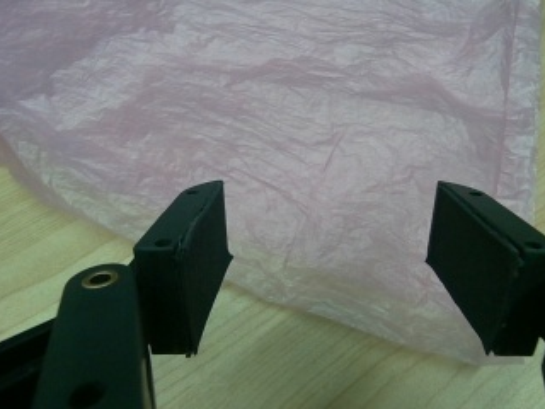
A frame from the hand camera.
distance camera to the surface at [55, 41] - 9.4 in.
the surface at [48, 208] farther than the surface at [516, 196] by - 0.9 in.
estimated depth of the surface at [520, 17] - 8.4 in.
